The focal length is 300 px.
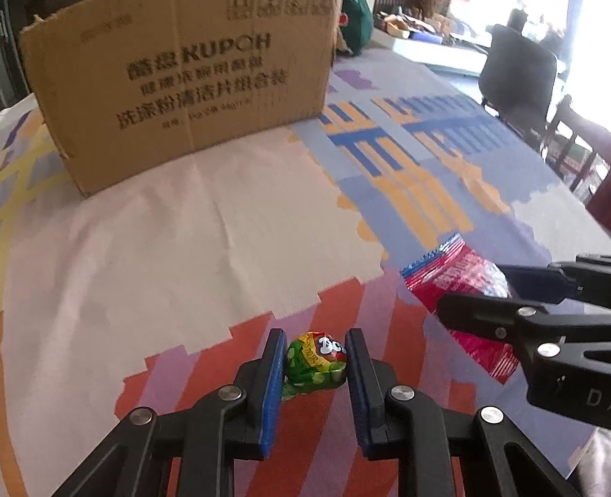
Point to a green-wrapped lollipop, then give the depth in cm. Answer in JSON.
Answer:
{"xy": [317, 359], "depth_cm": 10.2}

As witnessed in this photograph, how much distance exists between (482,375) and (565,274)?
0.074m

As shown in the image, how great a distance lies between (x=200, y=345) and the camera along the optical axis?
141 mm

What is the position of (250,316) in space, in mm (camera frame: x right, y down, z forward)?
(-29, 35, 152)

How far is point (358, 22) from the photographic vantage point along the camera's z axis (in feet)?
1.100

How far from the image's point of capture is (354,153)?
0.239 metres

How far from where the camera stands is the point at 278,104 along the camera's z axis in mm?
229

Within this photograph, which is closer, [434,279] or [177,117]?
[434,279]

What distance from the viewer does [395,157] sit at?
0.242 metres

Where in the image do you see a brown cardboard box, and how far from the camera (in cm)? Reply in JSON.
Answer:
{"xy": [187, 87], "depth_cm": 17.5}

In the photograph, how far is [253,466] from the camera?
0.353 ft

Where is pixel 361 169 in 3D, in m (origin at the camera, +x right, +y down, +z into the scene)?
(0.043, -0.063, 0.227)

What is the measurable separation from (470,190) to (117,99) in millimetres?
281

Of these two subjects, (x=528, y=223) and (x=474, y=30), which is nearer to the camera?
(x=528, y=223)

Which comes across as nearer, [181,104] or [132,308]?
[132,308]

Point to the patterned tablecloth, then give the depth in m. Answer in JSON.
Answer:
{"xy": [202, 242], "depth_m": 0.177}

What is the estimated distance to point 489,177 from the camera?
24.4cm

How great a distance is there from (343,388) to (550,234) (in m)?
0.238

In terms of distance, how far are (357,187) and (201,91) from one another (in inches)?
5.32

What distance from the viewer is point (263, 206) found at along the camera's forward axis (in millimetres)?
197
